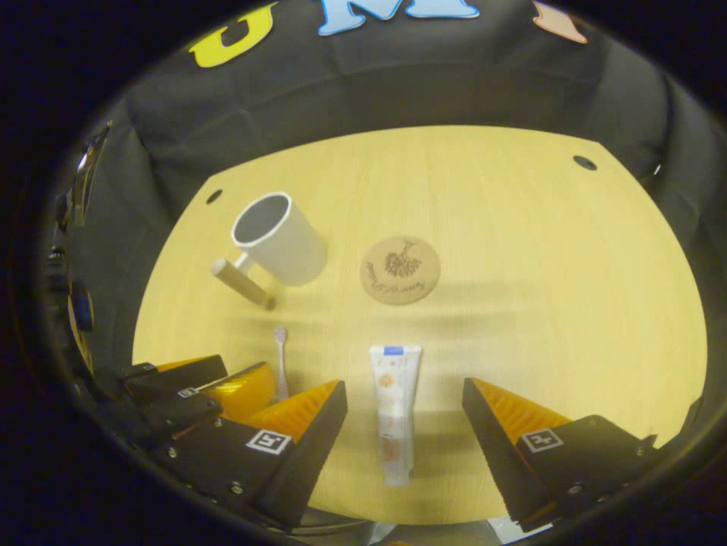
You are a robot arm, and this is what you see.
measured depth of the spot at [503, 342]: 20.1 cm
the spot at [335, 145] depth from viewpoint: 51.3 cm
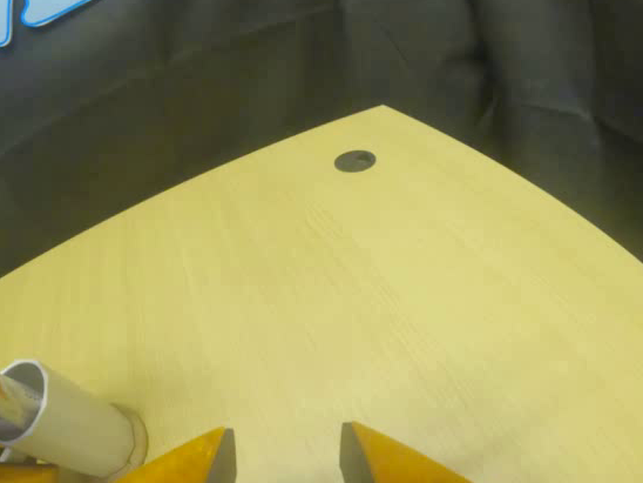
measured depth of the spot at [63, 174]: 49.6 cm
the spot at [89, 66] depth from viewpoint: 42.1 cm
